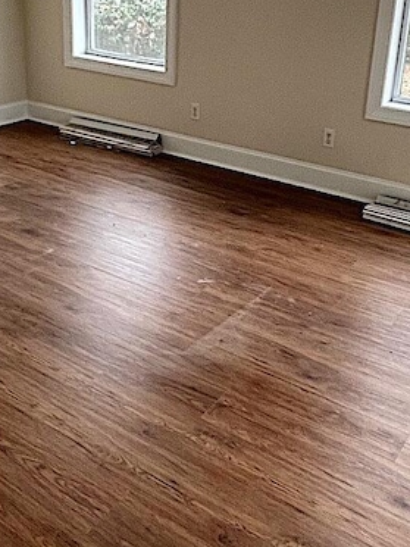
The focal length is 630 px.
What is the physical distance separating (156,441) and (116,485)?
0.20 meters

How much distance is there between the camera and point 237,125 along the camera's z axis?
4115 mm

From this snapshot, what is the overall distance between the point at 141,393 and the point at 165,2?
2955 millimetres

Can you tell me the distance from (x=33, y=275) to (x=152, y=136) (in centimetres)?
189

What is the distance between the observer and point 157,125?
449cm

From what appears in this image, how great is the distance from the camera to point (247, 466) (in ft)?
6.50

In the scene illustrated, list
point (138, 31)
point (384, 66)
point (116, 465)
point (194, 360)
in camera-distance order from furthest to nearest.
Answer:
1. point (138, 31)
2. point (384, 66)
3. point (194, 360)
4. point (116, 465)

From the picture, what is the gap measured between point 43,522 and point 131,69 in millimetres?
3399

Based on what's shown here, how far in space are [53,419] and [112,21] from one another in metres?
3.35

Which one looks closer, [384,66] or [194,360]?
[194,360]

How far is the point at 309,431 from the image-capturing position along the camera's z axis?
2125 millimetres

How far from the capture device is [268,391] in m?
2.29

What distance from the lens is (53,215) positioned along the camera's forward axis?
138 inches

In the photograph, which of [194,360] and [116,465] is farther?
[194,360]

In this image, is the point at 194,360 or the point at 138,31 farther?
the point at 138,31

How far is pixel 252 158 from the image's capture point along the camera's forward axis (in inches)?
163

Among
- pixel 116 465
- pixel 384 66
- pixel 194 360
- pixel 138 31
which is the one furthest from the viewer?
pixel 138 31

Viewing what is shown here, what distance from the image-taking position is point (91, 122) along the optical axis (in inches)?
187

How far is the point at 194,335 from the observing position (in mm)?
2563

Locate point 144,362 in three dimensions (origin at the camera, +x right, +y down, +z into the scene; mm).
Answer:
(-223, 311, 2398)

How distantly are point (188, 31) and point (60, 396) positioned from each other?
2741mm

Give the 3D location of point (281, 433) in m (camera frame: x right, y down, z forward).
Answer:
(0.24, 0.49, 2.12)

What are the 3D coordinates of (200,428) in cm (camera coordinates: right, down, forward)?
(-2, 48, 211)
